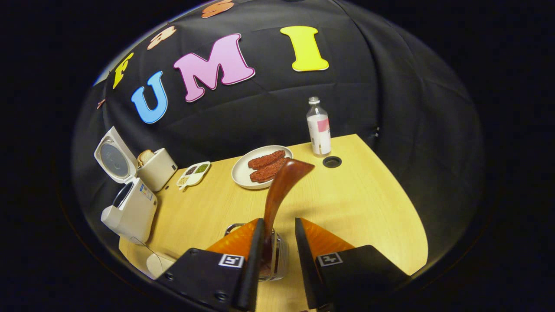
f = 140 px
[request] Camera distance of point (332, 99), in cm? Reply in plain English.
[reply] Along the camera's viewing axis, point (332, 99) is 54.5 centimetres out.
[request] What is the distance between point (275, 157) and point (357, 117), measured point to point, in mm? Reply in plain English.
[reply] The distance separating point (275, 157) and point (357, 117) is roughly 490 millimetres.
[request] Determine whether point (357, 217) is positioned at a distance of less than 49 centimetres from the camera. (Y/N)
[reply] Y
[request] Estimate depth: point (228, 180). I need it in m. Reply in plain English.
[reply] Relative to the camera, point (228, 180) sits at a depth of 0.433 metres.
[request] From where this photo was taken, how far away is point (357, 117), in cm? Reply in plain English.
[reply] The camera is separated from point (357, 117) by 59.1 centimetres.
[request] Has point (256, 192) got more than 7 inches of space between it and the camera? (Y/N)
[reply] Y
